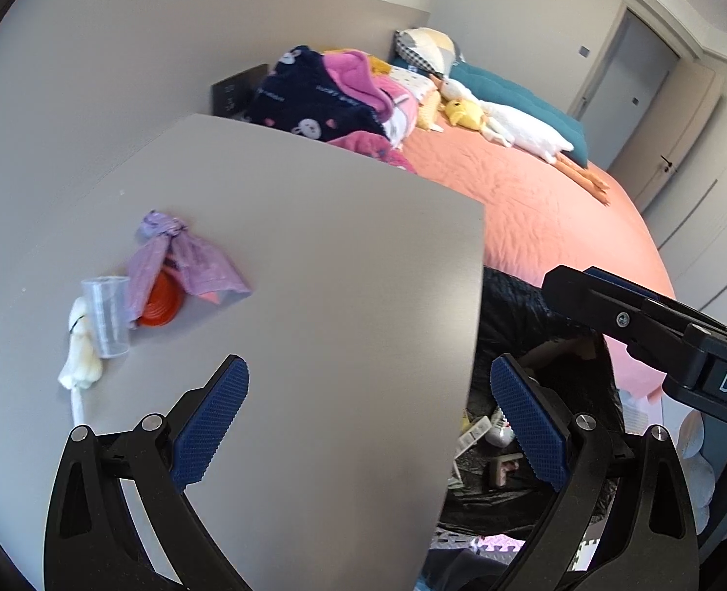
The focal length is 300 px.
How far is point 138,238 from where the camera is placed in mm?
241

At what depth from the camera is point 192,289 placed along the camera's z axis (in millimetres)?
189

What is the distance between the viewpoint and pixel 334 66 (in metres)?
0.44

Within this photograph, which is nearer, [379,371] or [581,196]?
[379,371]

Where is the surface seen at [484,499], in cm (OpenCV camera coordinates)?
(20.3, 35.4, 40.0)

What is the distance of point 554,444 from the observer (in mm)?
61

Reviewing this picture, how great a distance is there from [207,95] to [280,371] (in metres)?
0.48

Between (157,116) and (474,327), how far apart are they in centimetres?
50.6

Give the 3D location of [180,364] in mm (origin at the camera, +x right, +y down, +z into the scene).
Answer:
(-139, 53, 194)

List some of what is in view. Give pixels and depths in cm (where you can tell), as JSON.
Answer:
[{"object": "grey tabletop", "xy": [320, 273], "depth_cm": 26.4}, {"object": "crumpled white tissue", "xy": [81, 355]}, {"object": "grey wall", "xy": [77, 92]}, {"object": "clear plastic cup", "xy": [105, 314]}, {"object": "knotted purple plastic bag", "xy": [184, 259], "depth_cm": 20.7}, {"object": "orange lid", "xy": [159, 306], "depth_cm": 18.8}]

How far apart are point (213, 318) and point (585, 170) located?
6.650ft

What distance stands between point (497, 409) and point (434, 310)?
372 millimetres

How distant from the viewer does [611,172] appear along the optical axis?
2291mm

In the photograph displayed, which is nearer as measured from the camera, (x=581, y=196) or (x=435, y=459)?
(x=435, y=459)

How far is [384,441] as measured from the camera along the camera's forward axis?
0.20 meters

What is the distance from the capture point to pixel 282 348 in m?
0.22

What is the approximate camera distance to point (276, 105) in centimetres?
45.9

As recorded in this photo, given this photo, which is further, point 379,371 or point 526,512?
point 526,512
